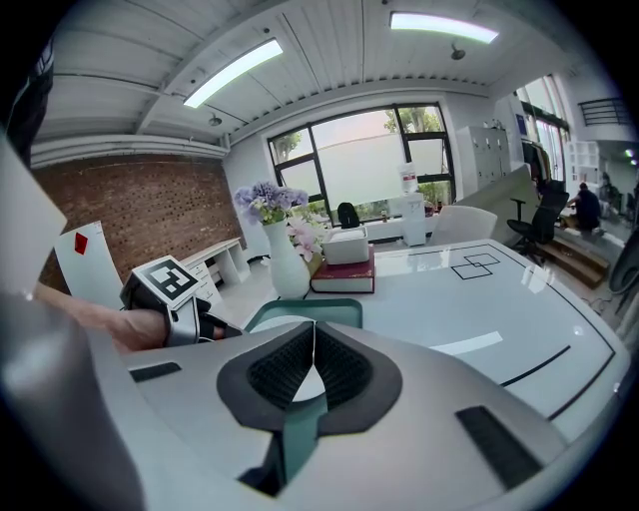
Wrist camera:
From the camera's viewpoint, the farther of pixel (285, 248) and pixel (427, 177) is pixel (427, 177).
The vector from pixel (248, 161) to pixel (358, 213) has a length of 2.64 m.
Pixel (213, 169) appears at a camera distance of 2.68 m.
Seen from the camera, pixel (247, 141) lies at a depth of 2.66 m.
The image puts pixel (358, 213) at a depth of 2.98 m.
